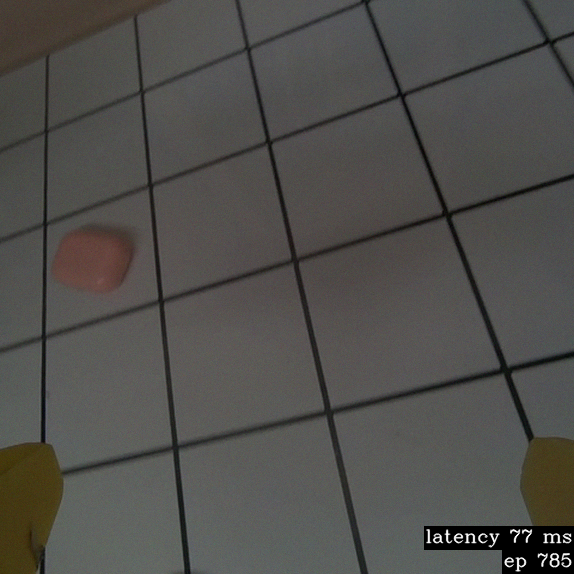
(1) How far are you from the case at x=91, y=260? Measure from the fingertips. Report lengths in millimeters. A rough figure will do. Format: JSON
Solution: {"value_mm": 287}
